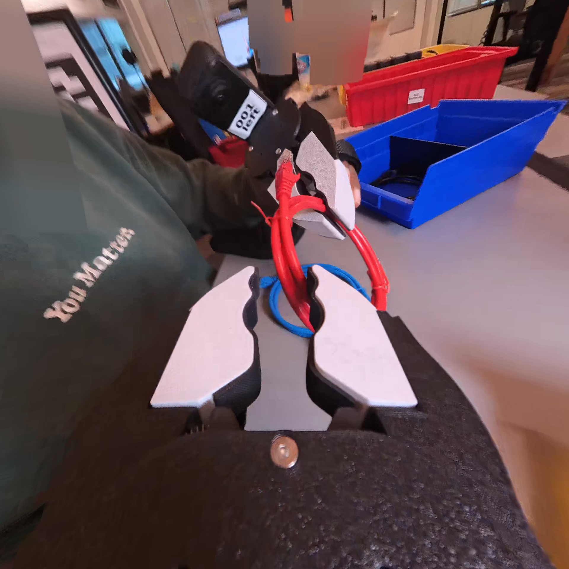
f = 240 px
[request] Quick one: depth of point (135, 219), in millimeters?
[reply] 303 mm
[request] How far from the camera would you say the blue bin at (455, 163) is, in millimeters?
[reply] 321 mm
[request] Point (55, 268) — depth, in millimeters?
[reply] 212 mm
[request] is the camera less than 100 mm away from point (516, 466)
Reply YES or NO.
[reply] NO
[request] Let me know the depth of point (407, 161). Measure in millimeters.
[reply] 483 mm
[request] How far does point (550, 135) lie from the point of view of this shot, in millimeters?
[reply] 510 mm
[request] For this image, determine the depth of point (57, 46). Measure in millimeters.
[reply] 509 mm
